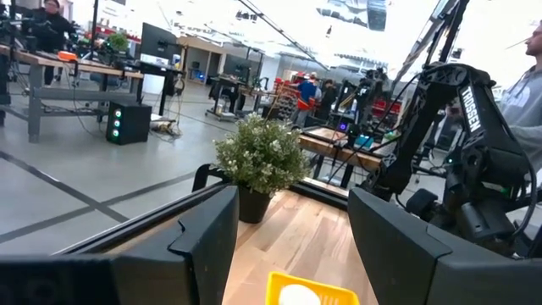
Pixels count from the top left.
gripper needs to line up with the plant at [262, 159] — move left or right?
left

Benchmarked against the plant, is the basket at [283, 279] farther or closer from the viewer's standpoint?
closer

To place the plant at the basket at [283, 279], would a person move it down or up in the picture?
down

